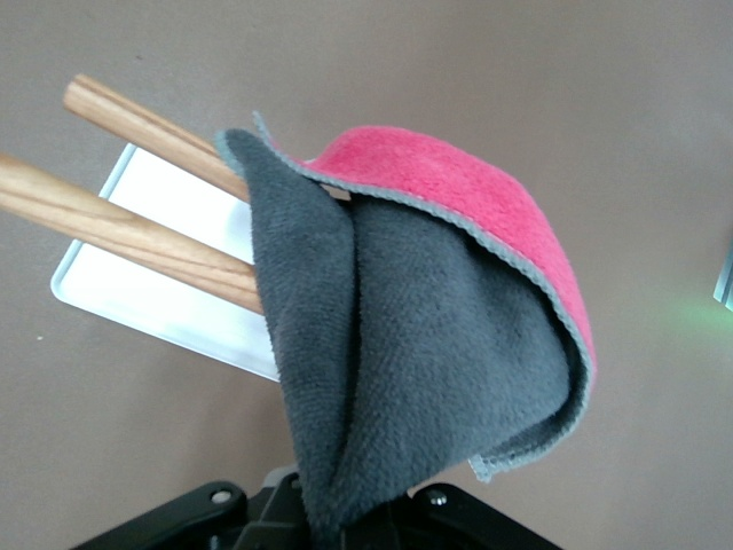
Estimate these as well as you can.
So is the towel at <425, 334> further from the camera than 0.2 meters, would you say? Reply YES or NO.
NO
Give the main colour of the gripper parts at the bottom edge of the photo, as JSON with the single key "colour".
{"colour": "black"}
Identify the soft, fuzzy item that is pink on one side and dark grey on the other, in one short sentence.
It is a cloth towel.
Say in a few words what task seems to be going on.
Handling a towel on wooden rods
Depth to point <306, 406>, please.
0.105 meters
